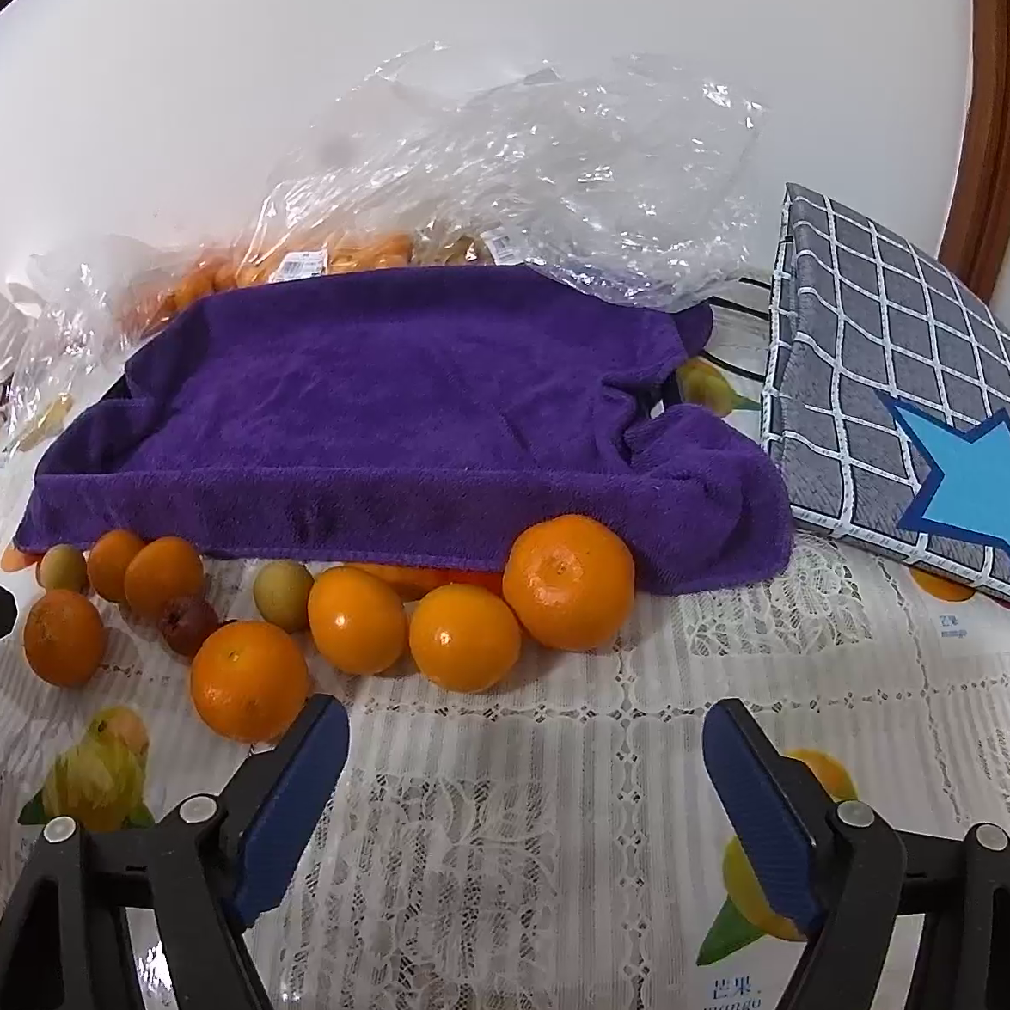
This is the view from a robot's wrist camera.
**A lid slides in horizontally and hides the blue star only after hiding the pale yellow-green fruit near (282, 584). From which side of the image does it enter: right or left?
[A] left
[B] right**
A

**Which sits closer to the frame's right border: the biggest orange near (568, 572) or the pale yellow-green fruit near (282, 584)?
[A] the biggest orange
[B] the pale yellow-green fruit**
A

**To move the blue star toward the middle of the image, do I slide it right or left?
[A] left
[B] right**
A

